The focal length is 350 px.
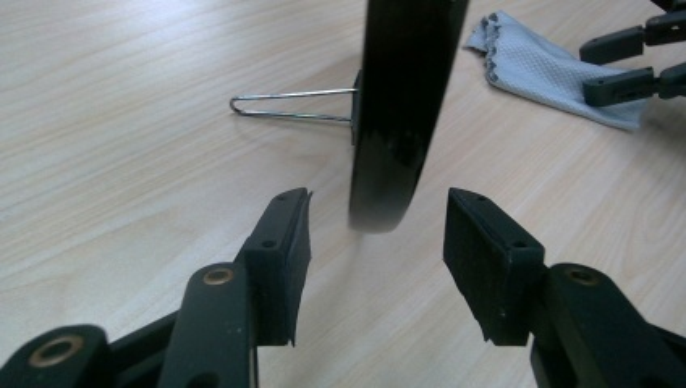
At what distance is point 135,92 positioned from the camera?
194 millimetres

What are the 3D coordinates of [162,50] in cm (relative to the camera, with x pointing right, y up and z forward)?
(-10.9, 8.7, 21.1)

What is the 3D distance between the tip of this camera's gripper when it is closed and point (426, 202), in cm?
9.7

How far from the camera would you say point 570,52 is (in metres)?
0.30

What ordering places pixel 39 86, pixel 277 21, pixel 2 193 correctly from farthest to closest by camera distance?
1. pixel 277 21
2. pixel 39 86
3. pixel 2 193

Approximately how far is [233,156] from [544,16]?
1.011 ft

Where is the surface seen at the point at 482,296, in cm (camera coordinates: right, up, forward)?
(3.3, -2.4, 8.2)

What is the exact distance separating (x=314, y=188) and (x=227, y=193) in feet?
0.15

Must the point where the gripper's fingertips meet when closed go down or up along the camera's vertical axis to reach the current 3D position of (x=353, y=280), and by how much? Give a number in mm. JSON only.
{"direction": "down", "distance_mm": 35}

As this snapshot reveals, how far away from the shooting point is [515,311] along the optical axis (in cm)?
7.4

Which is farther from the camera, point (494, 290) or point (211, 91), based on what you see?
point (211, 91)

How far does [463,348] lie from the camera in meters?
0.17

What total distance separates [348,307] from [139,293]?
9.3 centimetres

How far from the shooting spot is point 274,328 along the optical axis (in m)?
0.08

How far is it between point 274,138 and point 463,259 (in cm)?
13.8

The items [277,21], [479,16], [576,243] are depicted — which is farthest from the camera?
[479,16]

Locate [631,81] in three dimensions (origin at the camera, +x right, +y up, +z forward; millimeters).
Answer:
(202, 79, 243)

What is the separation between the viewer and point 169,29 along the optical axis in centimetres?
21.9

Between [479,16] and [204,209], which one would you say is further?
[479,16]

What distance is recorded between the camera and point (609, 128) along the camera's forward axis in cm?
26.7

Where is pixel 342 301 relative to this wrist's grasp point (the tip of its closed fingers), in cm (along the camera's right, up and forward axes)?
(-1.0, -4.4, 5.5)

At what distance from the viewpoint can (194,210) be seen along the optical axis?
0.17m

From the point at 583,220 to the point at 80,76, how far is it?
31.0 centimetres

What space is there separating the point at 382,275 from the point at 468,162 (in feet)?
0.32

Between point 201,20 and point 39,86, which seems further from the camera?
point 201,20

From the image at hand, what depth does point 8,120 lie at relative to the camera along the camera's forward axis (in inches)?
6.78

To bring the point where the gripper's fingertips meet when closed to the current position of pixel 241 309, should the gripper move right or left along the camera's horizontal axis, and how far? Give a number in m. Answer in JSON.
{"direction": "left", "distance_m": 0.027}
